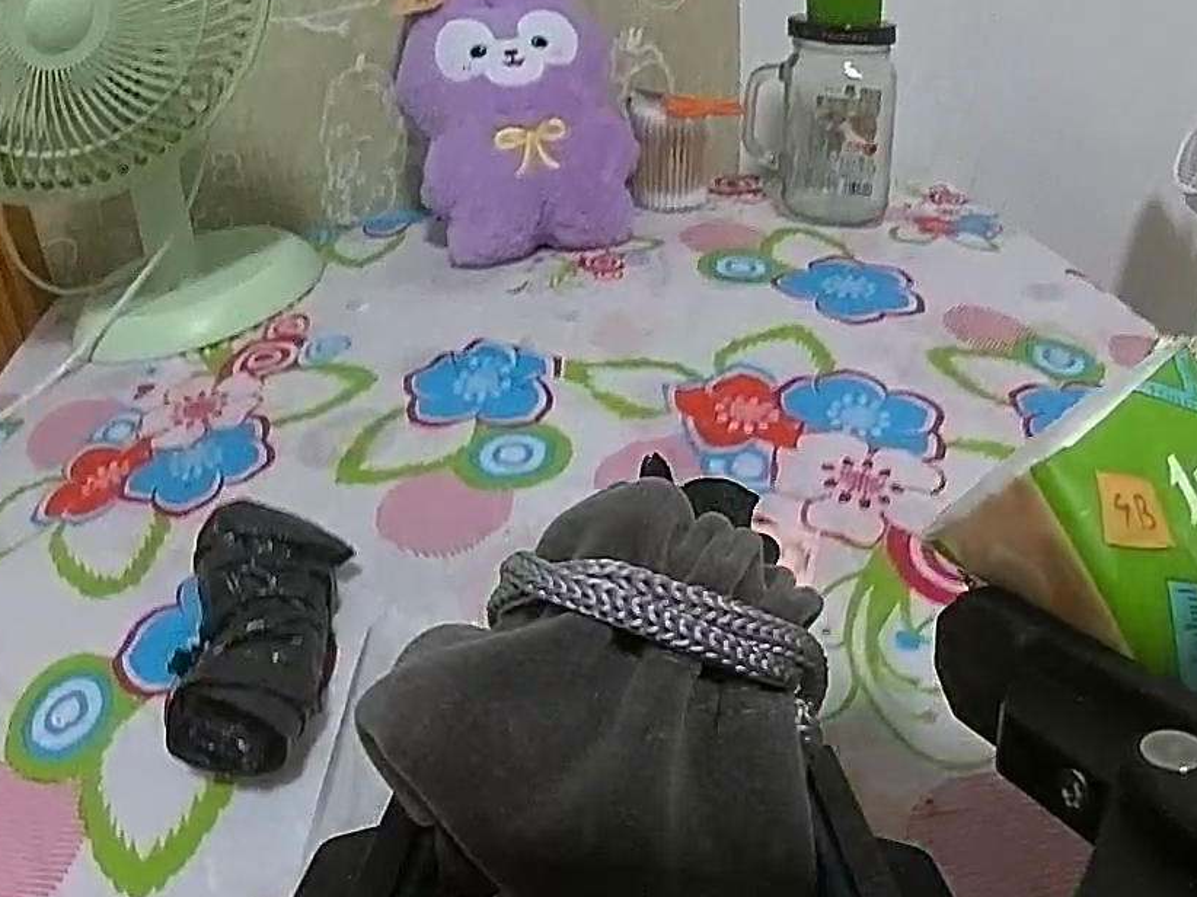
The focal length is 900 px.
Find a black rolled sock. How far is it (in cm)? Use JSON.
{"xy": [249, 645], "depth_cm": 24.4}
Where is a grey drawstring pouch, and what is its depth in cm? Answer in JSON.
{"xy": [621, 750], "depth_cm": 8.8}
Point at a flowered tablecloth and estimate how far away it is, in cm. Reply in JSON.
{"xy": [460, 414], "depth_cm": 39.5}
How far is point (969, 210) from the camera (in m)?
0.599
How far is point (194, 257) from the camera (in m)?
0.501
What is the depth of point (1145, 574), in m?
0.091
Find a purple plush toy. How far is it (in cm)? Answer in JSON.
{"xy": [516, 114], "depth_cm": 49.8}
